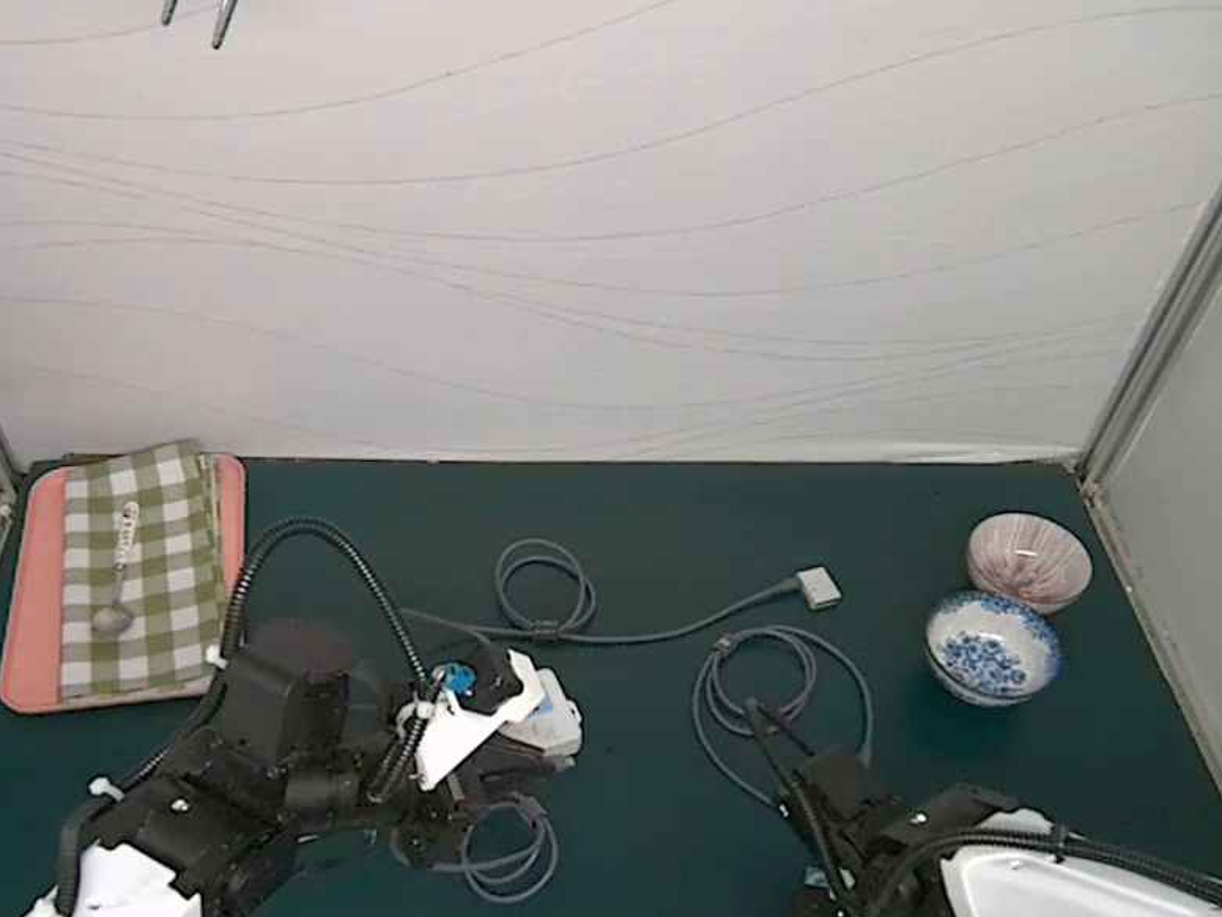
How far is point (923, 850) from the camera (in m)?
0.623
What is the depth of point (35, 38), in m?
0.895
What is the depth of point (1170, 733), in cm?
105.4
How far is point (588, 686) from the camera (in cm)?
104.6
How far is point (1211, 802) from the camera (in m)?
0.996
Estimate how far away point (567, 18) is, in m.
0.899
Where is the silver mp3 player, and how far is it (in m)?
(821, 590), 1.118 m
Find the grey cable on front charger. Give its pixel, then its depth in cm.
(506, 835), 95.6 cm
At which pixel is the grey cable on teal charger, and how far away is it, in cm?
(545, 588), 111.7 cm
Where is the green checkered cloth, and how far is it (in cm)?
(142, 527), 117.8 cm
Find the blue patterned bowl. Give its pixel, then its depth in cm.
(991, 651), 107.2 cm
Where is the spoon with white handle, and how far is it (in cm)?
(117, 618), 109.2 cm
